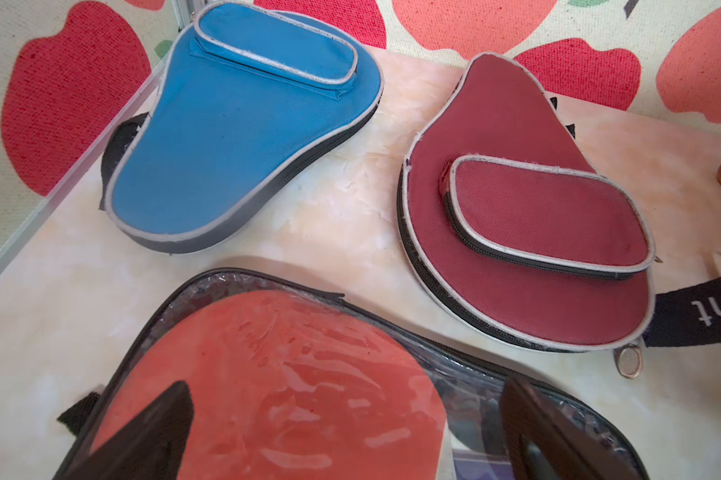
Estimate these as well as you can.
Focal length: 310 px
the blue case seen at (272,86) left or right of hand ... left
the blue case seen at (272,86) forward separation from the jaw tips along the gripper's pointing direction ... 21.6 centimeters
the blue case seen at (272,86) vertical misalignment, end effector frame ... up 6.7 centimeters
